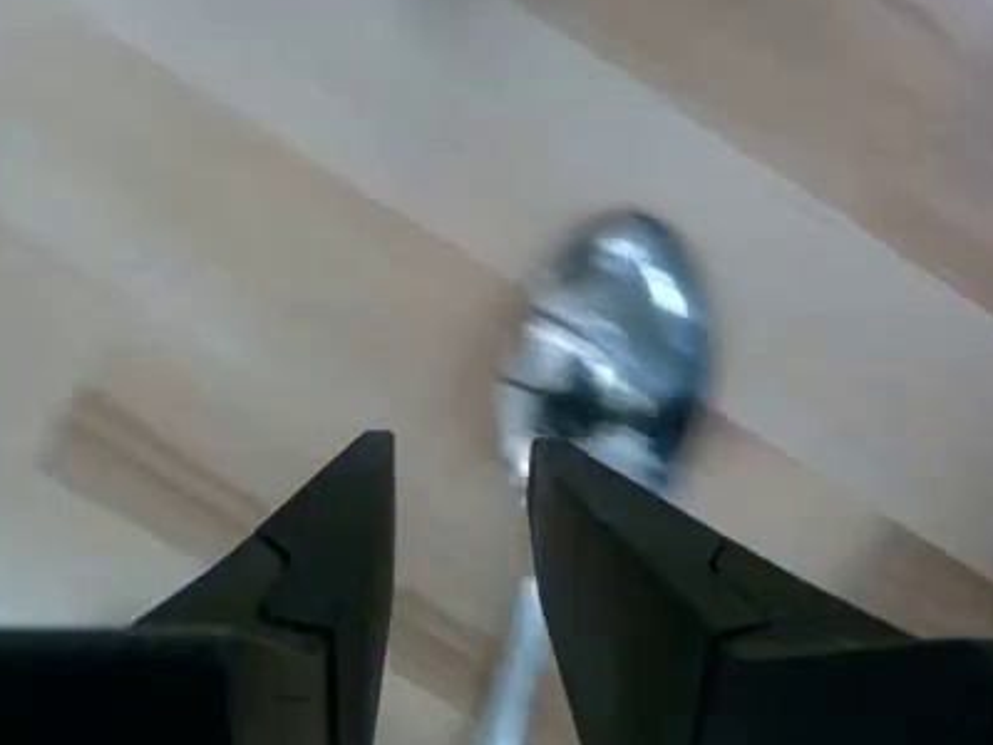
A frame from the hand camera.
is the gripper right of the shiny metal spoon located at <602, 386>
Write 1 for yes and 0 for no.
0

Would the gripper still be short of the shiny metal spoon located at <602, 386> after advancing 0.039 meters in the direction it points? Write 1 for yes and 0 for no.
1

